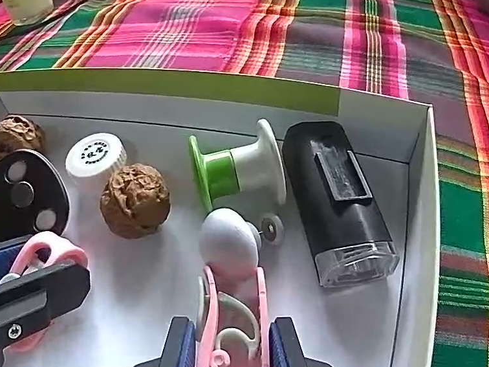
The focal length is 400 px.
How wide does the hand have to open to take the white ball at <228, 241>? 2.0cm
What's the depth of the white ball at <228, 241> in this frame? 12.7cm
